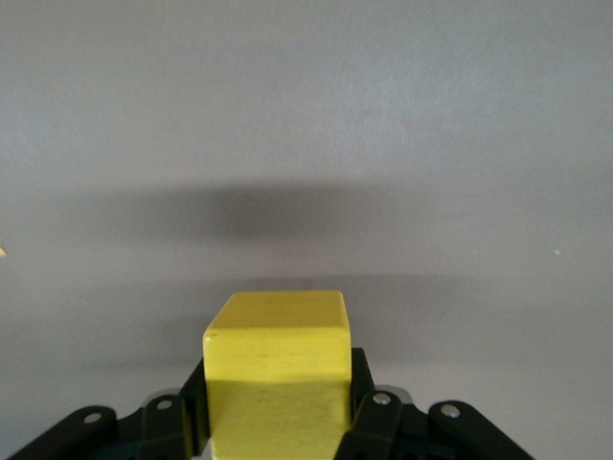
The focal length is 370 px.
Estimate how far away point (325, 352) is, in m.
0.123
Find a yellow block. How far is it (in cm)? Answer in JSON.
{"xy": [278, 347], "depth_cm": 12.4}
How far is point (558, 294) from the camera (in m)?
0.184
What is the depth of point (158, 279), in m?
0.198
